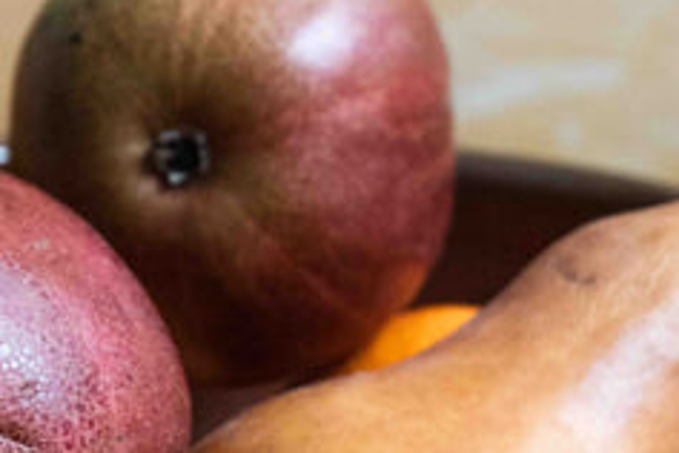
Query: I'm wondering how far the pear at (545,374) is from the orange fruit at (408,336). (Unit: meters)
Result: 0.048 meters
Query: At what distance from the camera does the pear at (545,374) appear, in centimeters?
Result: 47.0 centimeters
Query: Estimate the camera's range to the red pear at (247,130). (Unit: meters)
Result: 0.488 meters
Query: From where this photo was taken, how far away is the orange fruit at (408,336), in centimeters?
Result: 51.3 centimeters
